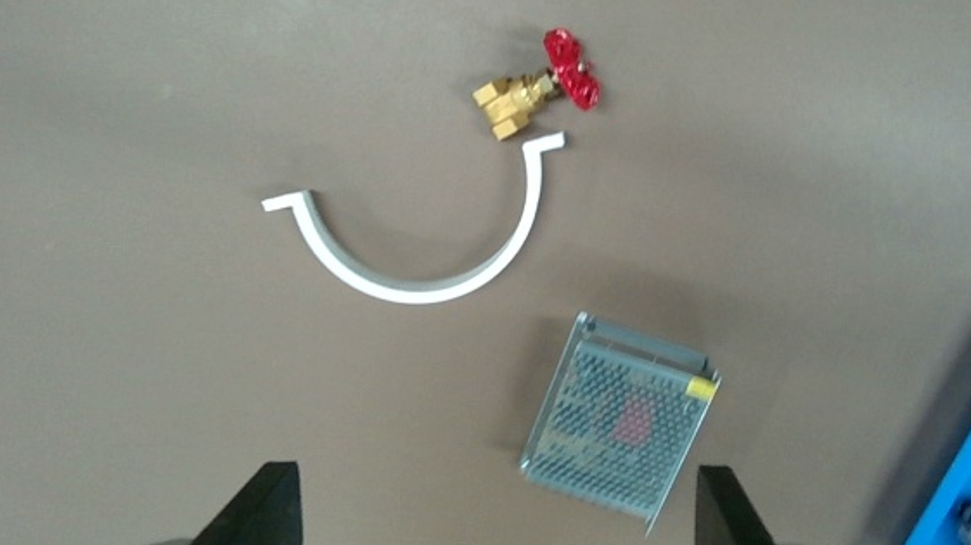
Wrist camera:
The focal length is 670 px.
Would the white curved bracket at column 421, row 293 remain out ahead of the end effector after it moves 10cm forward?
Yes.

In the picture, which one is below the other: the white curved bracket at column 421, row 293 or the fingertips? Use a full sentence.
In the picture, the fingertips are below the white curved bracket at column 421, row 293.

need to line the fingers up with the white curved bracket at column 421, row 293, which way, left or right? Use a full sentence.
Measured against the claw, the white curved bracket at column 421, row 293 lies left.

